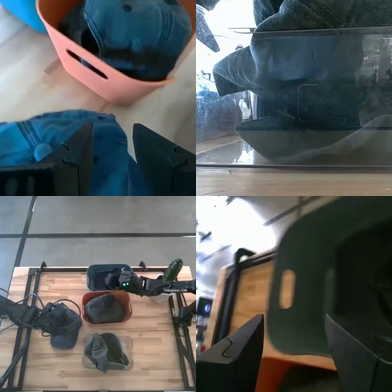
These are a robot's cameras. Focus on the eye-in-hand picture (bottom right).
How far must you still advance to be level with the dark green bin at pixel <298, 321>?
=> 14.9cm.
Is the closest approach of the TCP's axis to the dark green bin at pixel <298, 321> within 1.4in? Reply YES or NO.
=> NO.
